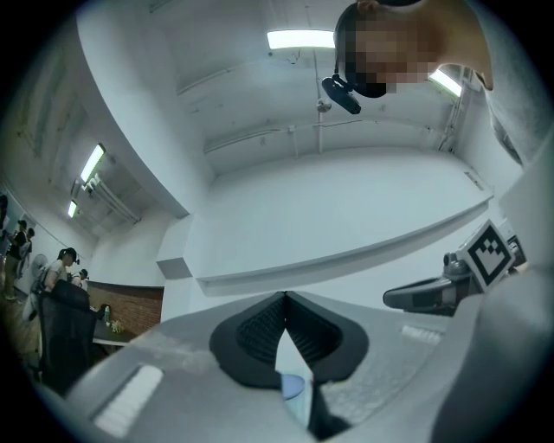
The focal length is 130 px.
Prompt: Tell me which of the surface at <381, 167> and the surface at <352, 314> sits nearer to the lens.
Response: The surface at <352, 314>.

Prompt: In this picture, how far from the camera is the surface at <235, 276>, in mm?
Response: Around 1035 mm.

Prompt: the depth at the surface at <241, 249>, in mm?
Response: Around 1079 mm.

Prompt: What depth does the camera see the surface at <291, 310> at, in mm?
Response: Around 95 mm.

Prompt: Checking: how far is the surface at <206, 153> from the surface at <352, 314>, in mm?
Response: Around 2207 mm.

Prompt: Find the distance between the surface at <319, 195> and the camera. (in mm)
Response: Around 1275 mm.

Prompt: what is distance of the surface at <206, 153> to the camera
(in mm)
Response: Around 1621 mm.

